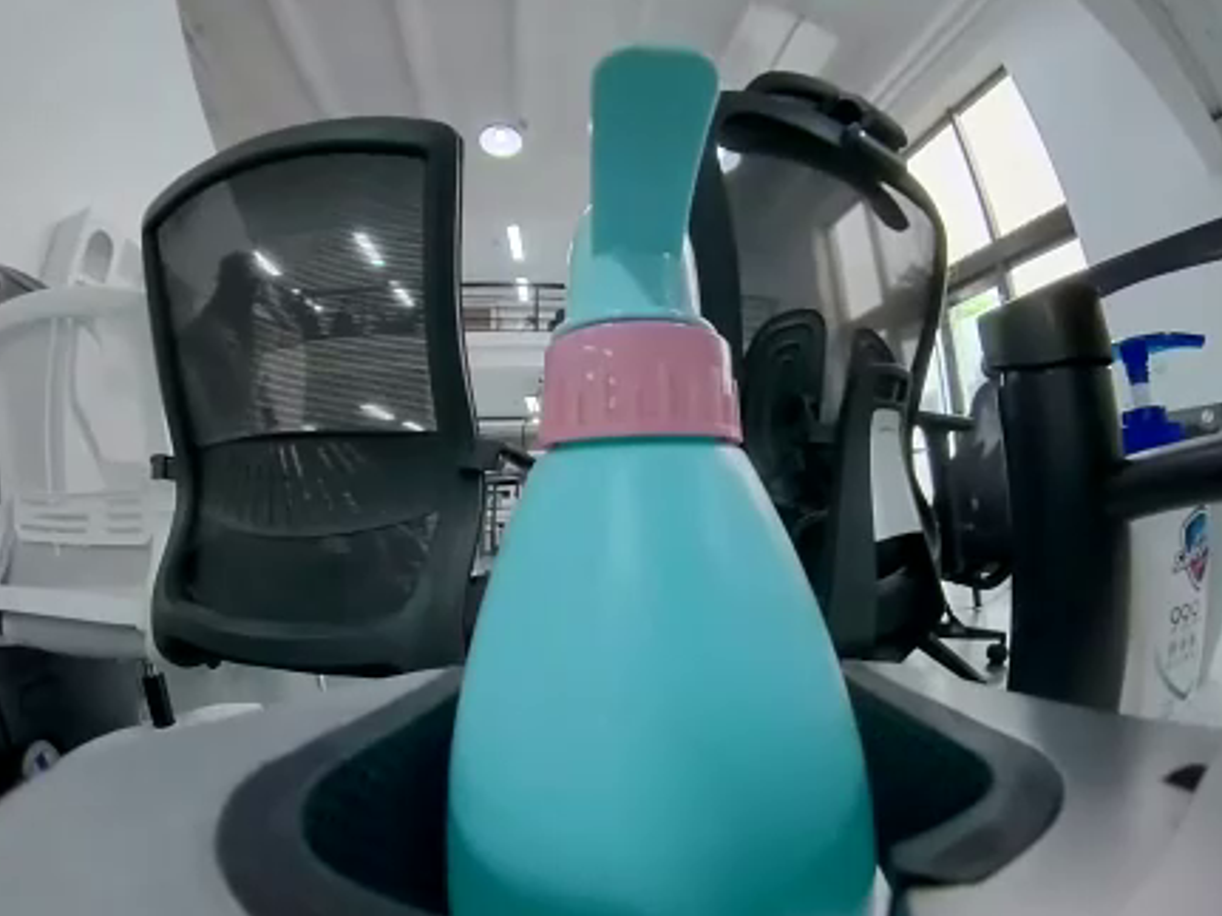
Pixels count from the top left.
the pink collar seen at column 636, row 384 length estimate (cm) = 4
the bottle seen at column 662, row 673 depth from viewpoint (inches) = 3
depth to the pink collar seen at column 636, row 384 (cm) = 8
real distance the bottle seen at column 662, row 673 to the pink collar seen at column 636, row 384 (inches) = 2
